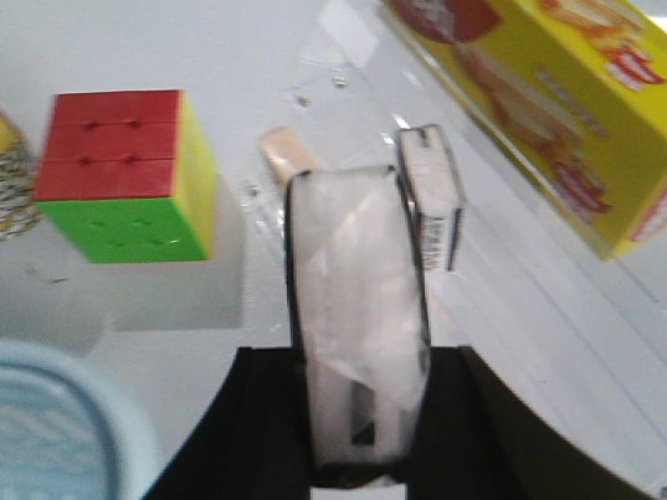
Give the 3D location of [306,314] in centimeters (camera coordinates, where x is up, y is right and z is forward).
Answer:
(-1.0, -0.4, 9.5)

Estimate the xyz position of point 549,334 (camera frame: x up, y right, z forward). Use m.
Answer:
(-0.059, 0.150, 0.426)

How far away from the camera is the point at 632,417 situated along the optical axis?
39.9 centimetres

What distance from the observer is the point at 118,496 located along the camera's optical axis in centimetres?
21.5

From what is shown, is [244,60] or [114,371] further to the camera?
[244,60]

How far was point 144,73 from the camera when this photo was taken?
0.55m

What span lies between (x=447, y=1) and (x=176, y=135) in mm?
195

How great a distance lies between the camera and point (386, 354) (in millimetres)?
93

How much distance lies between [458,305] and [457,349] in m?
0.33

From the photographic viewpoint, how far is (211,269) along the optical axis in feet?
1.51

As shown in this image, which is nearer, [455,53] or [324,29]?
[455,53]

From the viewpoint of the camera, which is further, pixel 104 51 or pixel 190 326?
pixel 104 51

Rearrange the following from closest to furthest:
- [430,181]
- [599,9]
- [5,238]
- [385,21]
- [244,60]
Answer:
[599,9] < [430,181] < [385,21] < [5,238] < [244,60]

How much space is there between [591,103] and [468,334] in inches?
8.78

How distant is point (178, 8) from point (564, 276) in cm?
43.3

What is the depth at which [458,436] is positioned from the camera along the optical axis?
0.09 meters

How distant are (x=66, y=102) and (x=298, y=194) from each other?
1.212 feet

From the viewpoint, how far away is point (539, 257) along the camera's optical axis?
453mm

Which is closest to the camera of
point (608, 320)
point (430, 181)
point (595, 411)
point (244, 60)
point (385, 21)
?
point (430, 181)

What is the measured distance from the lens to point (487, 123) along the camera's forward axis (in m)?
0.31

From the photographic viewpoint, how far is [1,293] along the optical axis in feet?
1.50

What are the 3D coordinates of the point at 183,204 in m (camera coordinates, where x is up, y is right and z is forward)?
(0.030, -0.097, 0.396)

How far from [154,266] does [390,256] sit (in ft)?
1.29
